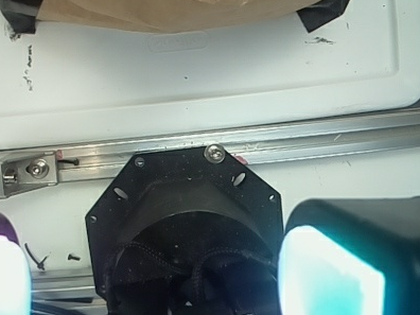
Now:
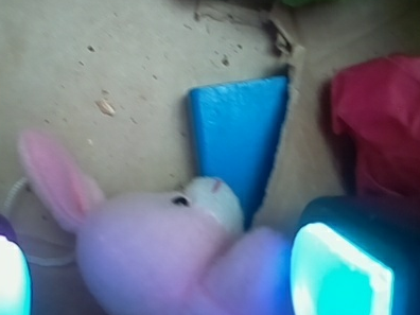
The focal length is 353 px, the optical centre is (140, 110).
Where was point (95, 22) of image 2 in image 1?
out of view
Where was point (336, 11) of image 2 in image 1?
out of view
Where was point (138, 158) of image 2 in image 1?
out of view
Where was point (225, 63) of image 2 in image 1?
out of view
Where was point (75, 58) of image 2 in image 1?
out of view
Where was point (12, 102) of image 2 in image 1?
out of view
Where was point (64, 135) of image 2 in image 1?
out of view
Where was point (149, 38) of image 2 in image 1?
out of view
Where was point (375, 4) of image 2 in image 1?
out of view
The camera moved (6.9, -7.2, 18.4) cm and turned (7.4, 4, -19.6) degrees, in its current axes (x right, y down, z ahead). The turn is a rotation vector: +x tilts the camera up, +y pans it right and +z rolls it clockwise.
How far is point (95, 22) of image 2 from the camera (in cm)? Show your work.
Same point in image 1: out of view, so can't triangulate
Depth by eye ≈ 11.5 cm
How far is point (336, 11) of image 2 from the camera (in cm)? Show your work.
Same point in image 1: out of view, so can't triangulate
Depth by eye ≈ 11.3 cm
